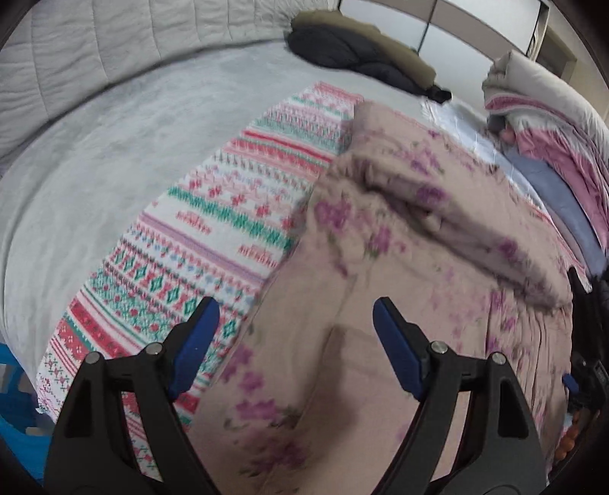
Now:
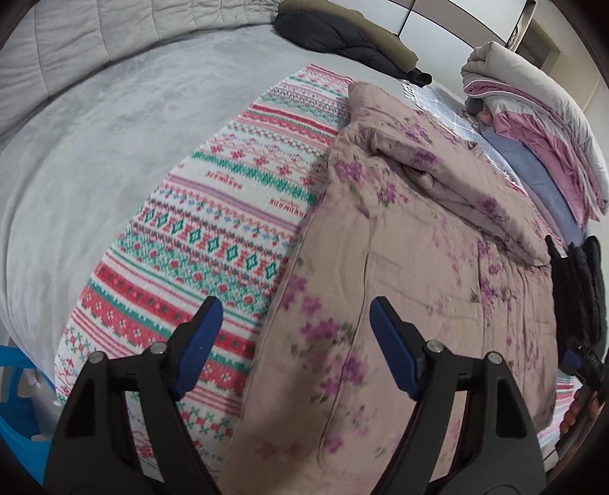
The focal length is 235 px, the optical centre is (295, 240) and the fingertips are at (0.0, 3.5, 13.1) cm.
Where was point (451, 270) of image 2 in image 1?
[450, 336]
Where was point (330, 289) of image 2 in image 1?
[277, 367]
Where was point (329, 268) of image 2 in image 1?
[281, 342]
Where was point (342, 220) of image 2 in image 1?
[310, 281]
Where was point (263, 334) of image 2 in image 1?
[202, 400]
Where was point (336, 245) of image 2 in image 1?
[294, 314]
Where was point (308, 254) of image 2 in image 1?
[261, 322]
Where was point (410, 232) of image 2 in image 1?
[401, 292]
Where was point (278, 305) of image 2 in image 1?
[220, 374]
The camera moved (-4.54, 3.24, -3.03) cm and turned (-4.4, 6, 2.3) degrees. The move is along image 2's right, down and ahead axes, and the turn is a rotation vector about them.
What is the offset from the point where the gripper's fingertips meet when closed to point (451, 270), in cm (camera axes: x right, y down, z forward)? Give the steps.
In image 1: (450, 336)
Lens distortion: significant, but it mostly cancels in the depth
With the camera's turn undone = (450, 336) rotated by (4.4, -6, -2.3) degrees = (416, 305)
Shift in x = 416 − 451 = -35 px
Pixels from centre = 416 − 295 = 121 px
Depth = (focal length × move right − pixels from centre × move ahead) / shift = (235 × (-4.54) − 121 × (-3.03)) / (-35) = (-1066.9 − (-366.63)) / (-35) = -700.27 / (-35) = 20.0 cm
Right of the camera ≈ 16.0 cm
Down from the camera ≈ 3.1 cm
From the fingertips = (right, down, depth) − fingertips = (16.0, 3.1, 20.0) − (0.0, 3.5, 13.1) = (16.0, -0.4, 6.9) cm
Between the fingers? no
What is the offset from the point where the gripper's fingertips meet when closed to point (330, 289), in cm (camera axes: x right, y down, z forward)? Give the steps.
In image 1: (277, 367)
Lens distortion: significant, but it mostly cancels in the depth
With the camera's turn undone = (277, 367) rotated by (4.4, -6, -2.3) degrees = (258, 347)
Shift in x = 258 − 330 = -72 px
Pixels from centre = 258 − 295 = -37 px
Depth = (focal length × move right − pixels from centre × move ahead) / shift = (235 × (-4.54) − (-37) × (-3.03)) / (-72) = (-1066.9 − 112.11) / (-72) = -1179.01 / (-72) = 16.4 cm
Right of the camera ≈ 2.6 cm
Down from the camera ≈ 3.5 cm
From the fingertips = (right, down, depth) − fingertips = (2.6, 3.5, 16.4) − (0.0, 3.5, 13.1) = (2.6, 0.0, 3.3) cm
Between the fingers? no
